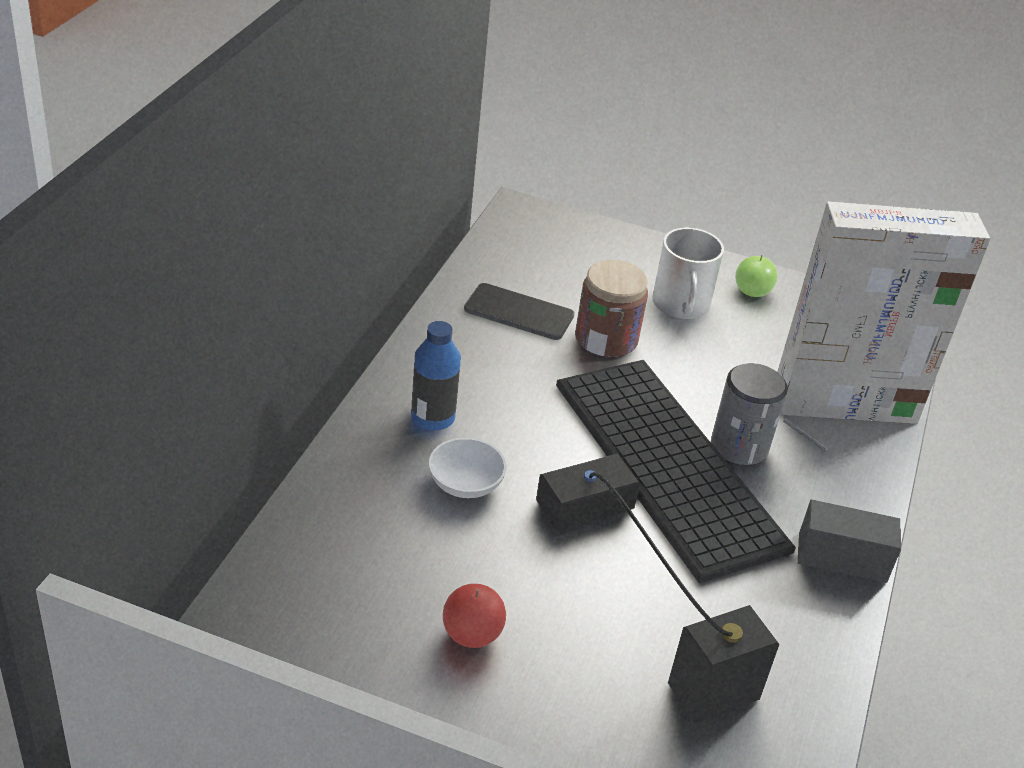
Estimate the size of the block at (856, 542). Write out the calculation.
Actual size ≈ 11.0 cm
Endpoints: (800, 530), (899, 551)
Size in pixels = √((899 - 800)² + (551 - 530)²) = 101 px
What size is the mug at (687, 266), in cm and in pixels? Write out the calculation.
Actual size ≈ 12.9 cm
Endpoints: (676, 317), (697, 229)
Size in pixels = √((697 - 676)² + (317 - 229)²) = 90 px
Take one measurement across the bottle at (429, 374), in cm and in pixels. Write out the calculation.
Actual size ≈ 5.4 cm
Endpoints: (413, 373), (458, 377)
Size in pixels = √((458 - 413)² + (377 - 373)²) = 45 px
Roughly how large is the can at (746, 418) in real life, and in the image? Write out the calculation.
Actual size ≈ 12.6 cm
Endpoints: (733, 463), (762, 365)
Size in pixels = √((762 - 733)² + (463 - 365)²) = 102 px
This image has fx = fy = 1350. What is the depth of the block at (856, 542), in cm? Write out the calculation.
Depth = focal length × actual size / size in pixels = 1350 × 11.0 / 101 = 147.0 cm
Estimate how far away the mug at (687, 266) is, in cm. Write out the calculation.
Depth = focal length × actual size / size in pixels = 1350 × 12.9 / 90 = 193.5 cm
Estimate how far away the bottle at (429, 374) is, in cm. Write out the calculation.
Depth = focal length × actual size / size in pixels = 1350 × 5.4 / 45 = 162.0 cm
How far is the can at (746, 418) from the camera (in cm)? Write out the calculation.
Depth = focal length × actual size / size in pixels = 1350 × 12.6 / 102 = 166.8 cm
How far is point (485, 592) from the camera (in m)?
1.39
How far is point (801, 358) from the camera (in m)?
1.69
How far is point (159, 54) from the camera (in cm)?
362.0
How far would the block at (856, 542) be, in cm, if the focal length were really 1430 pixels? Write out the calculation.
Depth = focal length × actual size / size in pixels = 1430 × 11.0 / 101 = 155.7 cm
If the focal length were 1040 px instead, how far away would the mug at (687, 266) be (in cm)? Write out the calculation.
Depth = focal length × actual size / size in pixels = 1040 × 12.9 / 90 = 149.1 cm
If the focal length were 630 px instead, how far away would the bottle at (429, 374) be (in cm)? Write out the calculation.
Depth = focal length × actual size / size in pixels = 630 × 5.4 / 45 = 75.6 cm
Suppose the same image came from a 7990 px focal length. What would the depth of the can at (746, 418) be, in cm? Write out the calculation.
Depth = focal length × actual size / size in pixels = 7990 × 12.6 / 102 = 987.0 cm
